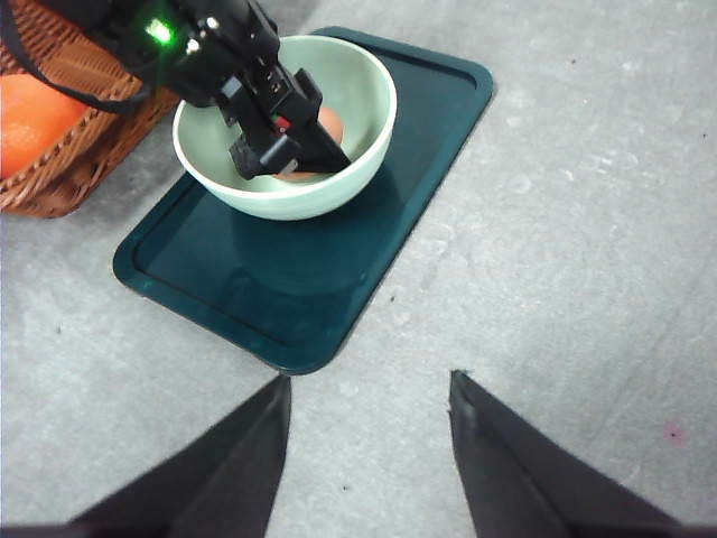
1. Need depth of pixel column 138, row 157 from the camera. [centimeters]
The camera is 38.1 cm from pixel column 138, row 157.
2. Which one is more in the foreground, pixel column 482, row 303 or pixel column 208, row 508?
Pixel column 208, row 508 sits closer.
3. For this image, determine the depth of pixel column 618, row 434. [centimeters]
Maybe 25.4 cm.
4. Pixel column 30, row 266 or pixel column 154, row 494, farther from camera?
I think pixel column 30, row 266.
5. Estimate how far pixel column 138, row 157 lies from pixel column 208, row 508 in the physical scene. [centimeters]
Looks like 36.1 cm.
